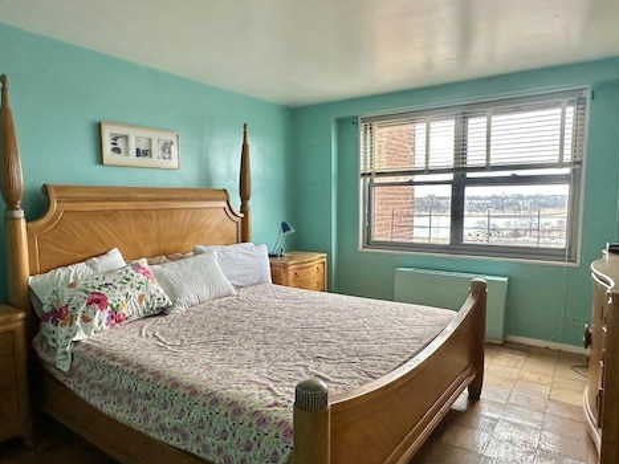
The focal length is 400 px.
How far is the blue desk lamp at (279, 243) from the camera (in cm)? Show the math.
Edge pixels: (287, 221), (272, 257)
Physical size: about 40.0 cm
Size in the image = sqrt((287 - 272)^2 + (257 - 221)^2) = 39 px
Depth = focal length * physical size / size in the image = 400 * 40.0 / 39 = 410.3 cm
